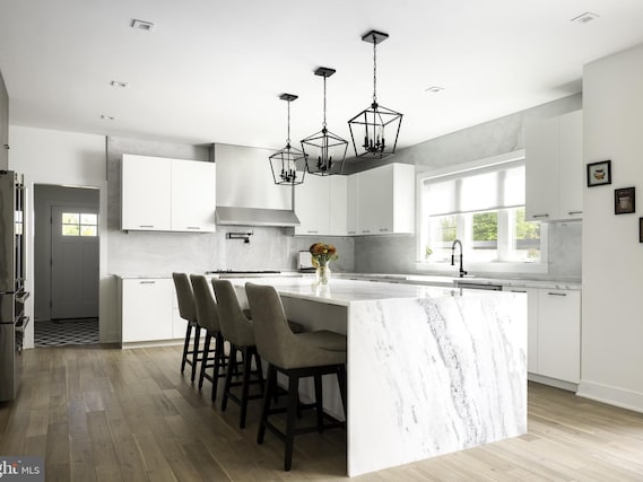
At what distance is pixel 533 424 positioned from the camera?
328 centimetres

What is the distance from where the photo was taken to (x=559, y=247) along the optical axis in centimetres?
472

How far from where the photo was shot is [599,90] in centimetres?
389

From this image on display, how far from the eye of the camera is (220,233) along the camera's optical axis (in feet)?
23.2

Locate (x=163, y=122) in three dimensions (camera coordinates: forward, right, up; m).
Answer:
(5.75, -1.74, 1.30)

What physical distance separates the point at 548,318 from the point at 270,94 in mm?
3072

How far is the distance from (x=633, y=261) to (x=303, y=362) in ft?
8.30

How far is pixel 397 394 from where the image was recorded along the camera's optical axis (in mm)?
2687

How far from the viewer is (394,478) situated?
2.53m

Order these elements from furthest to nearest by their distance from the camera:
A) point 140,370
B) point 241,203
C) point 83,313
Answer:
point 83,313 > point 241,203 > point 140,370

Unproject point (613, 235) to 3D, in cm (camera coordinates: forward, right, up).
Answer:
(378, 213, 4)

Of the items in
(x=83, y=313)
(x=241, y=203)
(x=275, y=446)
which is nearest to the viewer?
(x=275, y=446)

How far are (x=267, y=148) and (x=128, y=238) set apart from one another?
2.14 metres

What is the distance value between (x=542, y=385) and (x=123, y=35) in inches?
164

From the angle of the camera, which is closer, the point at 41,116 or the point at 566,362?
the point at 566,362

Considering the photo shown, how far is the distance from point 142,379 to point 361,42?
3.25 meters

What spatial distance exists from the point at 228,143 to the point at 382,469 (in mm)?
5062

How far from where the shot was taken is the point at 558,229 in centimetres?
472

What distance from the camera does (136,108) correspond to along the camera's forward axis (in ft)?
17.2

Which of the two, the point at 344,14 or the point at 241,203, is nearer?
the point at 344,14

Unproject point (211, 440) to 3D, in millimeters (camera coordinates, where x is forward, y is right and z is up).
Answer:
(3004, -629, -1148)

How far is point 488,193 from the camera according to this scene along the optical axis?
564cm

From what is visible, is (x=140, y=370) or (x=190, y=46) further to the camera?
(x=140, y=370)
